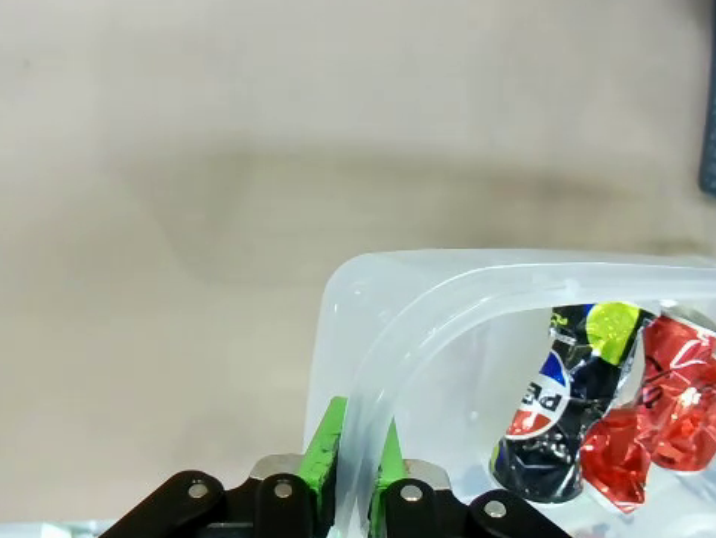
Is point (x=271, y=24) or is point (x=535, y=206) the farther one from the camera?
Point (x=535, y=206)
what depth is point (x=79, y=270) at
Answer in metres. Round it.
0.30 m
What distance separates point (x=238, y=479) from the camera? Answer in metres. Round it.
0.40 m
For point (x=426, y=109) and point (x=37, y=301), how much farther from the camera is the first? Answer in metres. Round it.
0.05 m
